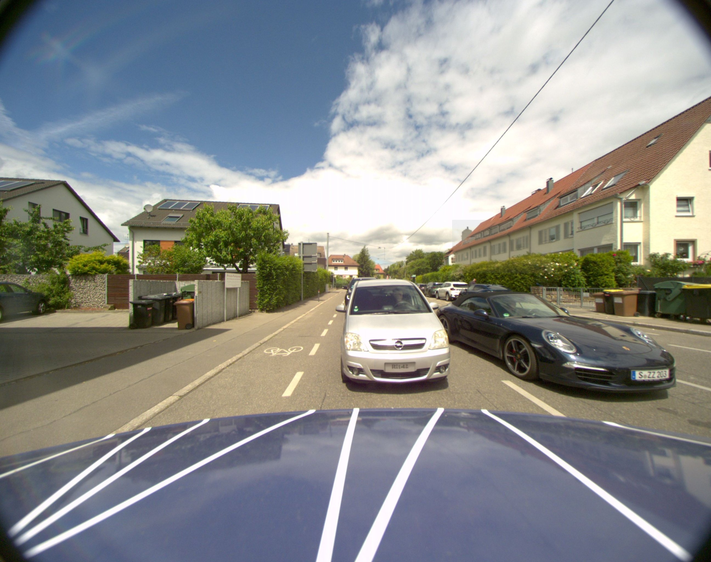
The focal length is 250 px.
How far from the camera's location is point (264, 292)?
1232 centimetres

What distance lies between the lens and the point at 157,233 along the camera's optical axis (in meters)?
23.0

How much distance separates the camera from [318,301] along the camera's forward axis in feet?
69.0

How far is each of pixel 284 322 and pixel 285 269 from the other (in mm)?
4526

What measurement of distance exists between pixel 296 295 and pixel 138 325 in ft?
29.6

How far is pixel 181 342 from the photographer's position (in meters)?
7.09

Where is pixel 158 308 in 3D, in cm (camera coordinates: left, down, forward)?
(693, 86, 870)

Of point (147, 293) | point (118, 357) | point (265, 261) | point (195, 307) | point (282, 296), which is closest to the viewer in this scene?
point (118, 357)

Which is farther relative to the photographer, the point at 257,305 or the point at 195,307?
the point at 257,305

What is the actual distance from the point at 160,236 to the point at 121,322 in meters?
16.6

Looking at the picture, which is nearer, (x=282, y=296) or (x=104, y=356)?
(x=104, y=356)

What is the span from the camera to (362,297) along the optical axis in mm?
4821

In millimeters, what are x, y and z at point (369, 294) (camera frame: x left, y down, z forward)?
(-245, 201, 4747)

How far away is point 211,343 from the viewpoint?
7.00 metres

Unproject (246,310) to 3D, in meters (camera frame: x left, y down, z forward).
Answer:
(5.21, 1.25, 11.76)

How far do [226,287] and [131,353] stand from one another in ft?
13.6

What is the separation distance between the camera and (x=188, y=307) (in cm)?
801

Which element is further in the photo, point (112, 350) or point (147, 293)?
point (147, 293)

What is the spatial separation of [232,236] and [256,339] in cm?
733

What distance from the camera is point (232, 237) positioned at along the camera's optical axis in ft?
48.4

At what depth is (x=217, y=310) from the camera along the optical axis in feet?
30.9

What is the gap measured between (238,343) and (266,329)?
195 centimetres

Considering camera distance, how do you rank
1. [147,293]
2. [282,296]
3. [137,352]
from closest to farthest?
[137,352] < [147,293] < [282,296]
